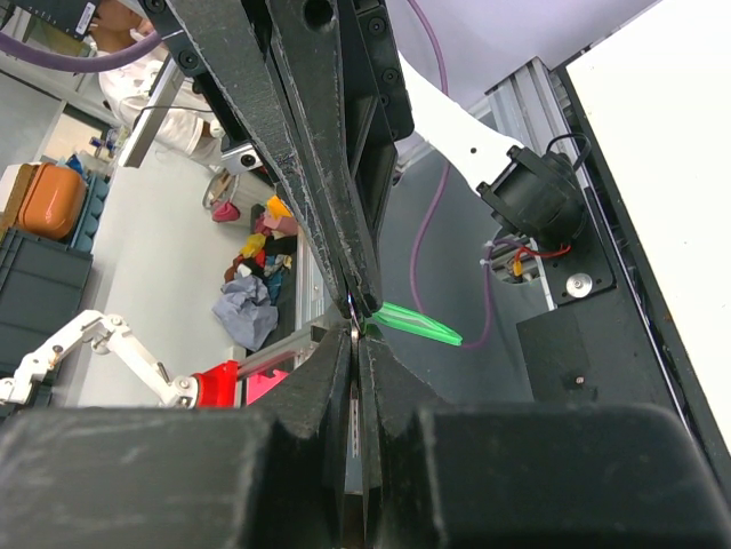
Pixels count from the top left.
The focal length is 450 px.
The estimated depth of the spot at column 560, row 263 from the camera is 54 cm.
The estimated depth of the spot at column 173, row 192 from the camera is 264 cm.
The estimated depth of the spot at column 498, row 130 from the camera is 69 cm.
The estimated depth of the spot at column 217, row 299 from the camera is 254 cm.
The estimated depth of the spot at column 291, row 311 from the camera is 238 cm.
